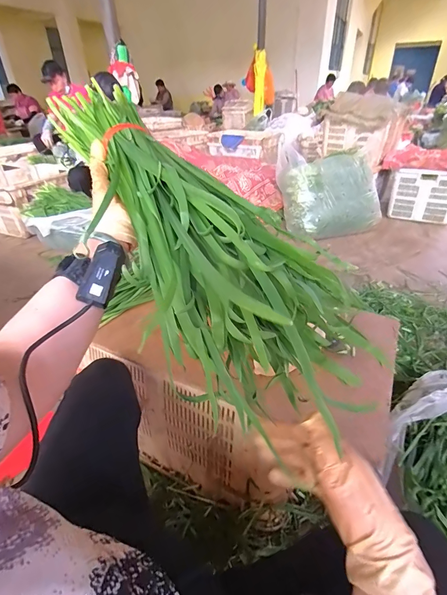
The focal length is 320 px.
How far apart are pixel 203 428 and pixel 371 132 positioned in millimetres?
2321

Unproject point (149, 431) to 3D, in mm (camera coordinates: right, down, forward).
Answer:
(-190, 344, 826)

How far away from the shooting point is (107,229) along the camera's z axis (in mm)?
400

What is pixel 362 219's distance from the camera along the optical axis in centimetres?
209.3

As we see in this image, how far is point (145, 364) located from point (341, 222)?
175.3 centimetres

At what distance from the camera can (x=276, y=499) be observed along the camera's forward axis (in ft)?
2.347

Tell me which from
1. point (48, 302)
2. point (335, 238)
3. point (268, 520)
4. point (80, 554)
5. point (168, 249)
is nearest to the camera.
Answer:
point (80, 554)

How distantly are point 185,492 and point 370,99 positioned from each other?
256.0cm

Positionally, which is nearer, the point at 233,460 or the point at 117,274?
the point at 117,274

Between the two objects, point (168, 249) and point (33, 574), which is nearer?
point (33, 574)

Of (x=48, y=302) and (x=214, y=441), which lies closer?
(x=48, y=302)

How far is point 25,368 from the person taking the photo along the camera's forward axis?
0.962 feet

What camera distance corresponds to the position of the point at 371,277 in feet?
5.838

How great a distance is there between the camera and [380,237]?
2.420 meters

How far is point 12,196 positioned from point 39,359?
7.280 feet

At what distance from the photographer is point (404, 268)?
1.885 meters

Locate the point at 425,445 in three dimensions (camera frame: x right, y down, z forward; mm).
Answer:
(433, 318, 693)

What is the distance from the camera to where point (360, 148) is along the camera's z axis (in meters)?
2.214

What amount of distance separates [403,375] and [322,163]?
1.502 metres

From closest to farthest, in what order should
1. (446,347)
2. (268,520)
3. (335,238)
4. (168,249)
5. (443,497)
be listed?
(168,249) → (443,497) → (268,520) → (446,347) → (335,238)

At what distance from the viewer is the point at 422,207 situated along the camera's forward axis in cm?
240.2

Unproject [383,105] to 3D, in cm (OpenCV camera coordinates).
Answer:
(105.8, -126.7, 212.7)

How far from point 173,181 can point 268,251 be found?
0.392 feet
